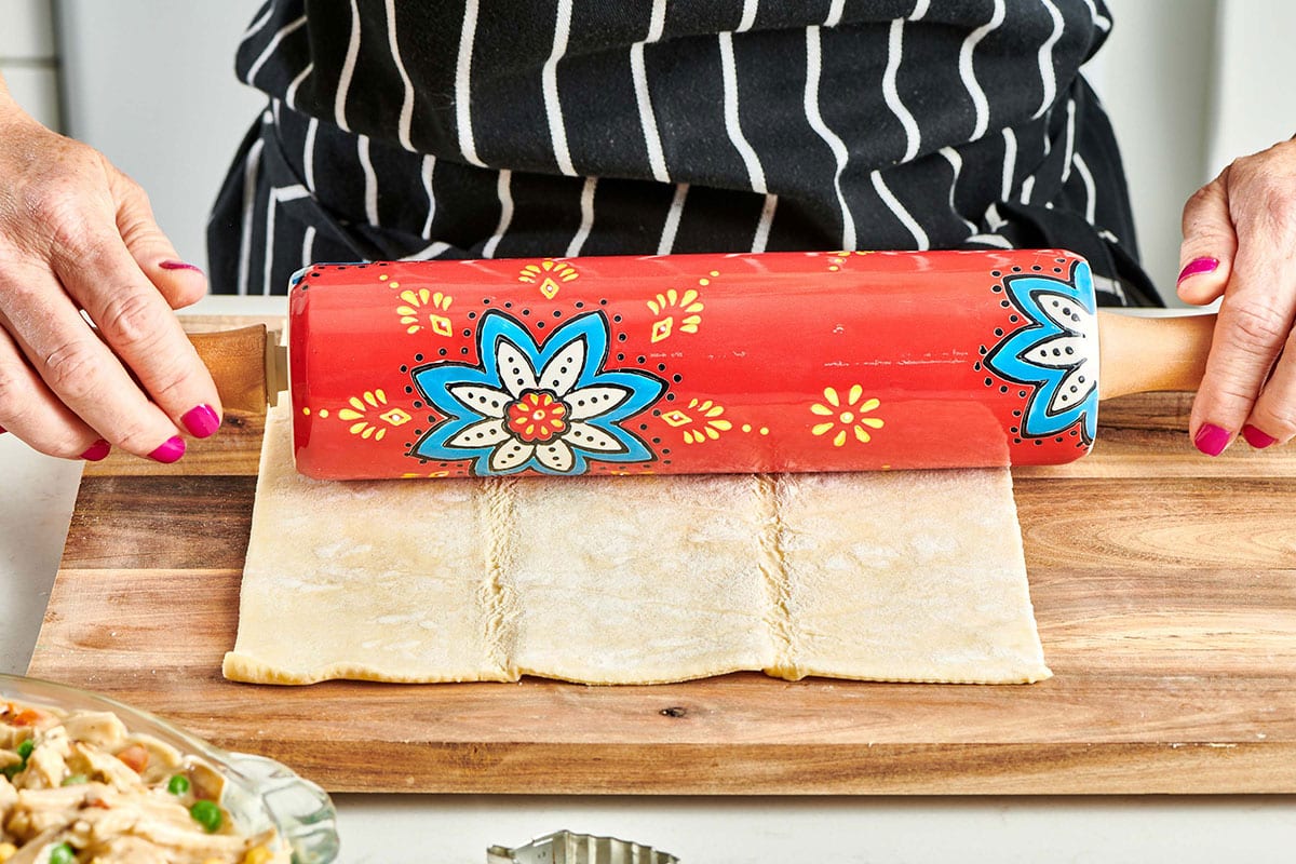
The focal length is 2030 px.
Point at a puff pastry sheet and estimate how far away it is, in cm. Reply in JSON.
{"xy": [633, 576], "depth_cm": 61.7}
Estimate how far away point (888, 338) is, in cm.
63.6
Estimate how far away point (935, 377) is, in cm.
64.0
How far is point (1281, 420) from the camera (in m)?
0.651
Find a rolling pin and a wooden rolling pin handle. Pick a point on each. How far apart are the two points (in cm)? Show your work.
Rolling pin: pixel (714, 367), depth ≈ 63.5 cm
Wooden rolling pin handle: pixel (1152, 352), depth ≈ 66.3 cm
Offset in the image plane ≈ 14.4 cm
Depth offset = 66.3 - 63.5 = 2.8 cm
Total distance = √(offset in the image plane² + depth offset²) = √(14.4² + 2.8²) = 14.7 cm
